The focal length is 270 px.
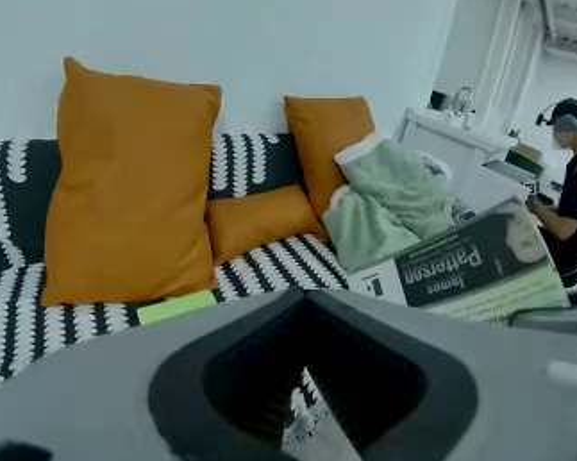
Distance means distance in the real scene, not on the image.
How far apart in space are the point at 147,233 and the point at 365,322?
54.2cm

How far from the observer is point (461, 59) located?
1.82 meters

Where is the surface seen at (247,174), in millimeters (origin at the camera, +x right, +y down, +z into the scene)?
(-131, -174, 835)

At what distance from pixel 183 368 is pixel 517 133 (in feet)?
16.61

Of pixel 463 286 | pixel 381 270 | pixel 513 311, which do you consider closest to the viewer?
pixel 513 311

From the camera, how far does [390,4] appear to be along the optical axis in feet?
2.76

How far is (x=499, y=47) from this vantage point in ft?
6.61

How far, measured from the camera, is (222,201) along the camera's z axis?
782 mm

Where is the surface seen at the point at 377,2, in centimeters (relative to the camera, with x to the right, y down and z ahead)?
(36.7, -90.9, 80.5)

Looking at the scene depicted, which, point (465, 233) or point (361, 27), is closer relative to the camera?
point (465, 233)

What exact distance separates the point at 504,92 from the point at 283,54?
346.3 cm

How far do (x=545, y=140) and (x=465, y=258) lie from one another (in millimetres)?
4864

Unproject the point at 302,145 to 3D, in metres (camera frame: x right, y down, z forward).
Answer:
(0.047, -0.281, 0.866)

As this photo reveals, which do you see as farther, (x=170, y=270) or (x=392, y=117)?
(x=392, y=117)

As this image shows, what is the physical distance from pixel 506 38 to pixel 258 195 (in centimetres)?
330.8

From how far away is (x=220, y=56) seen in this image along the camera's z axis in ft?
2.11

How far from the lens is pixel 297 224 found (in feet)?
2.83

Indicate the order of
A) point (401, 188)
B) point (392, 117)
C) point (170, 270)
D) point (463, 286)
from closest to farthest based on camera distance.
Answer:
point (463, 286) < point (170, 270) < point (401, 188) < point (392, 117)

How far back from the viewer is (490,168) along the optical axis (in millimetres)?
1166

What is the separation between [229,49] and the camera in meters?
0.64

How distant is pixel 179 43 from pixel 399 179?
0.79m

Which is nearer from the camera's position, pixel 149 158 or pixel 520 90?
pixel 149 158

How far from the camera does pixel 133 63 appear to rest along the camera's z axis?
1.740ft
